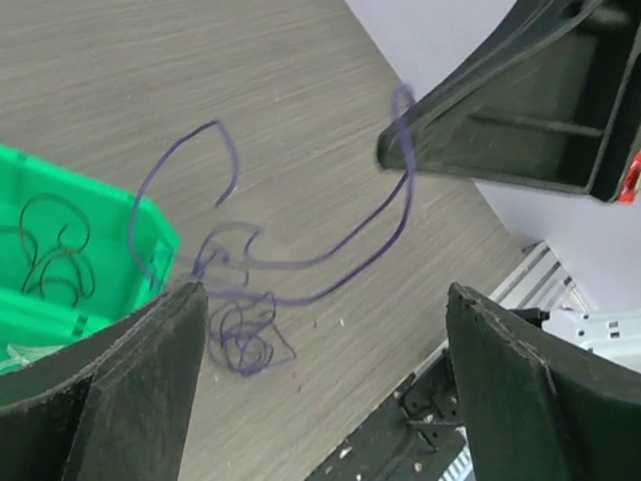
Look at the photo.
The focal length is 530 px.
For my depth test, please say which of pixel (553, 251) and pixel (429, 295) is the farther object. pixel (553, 251)
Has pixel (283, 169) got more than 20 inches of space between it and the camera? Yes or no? yes
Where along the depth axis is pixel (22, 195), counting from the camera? roughly 18.0 inches
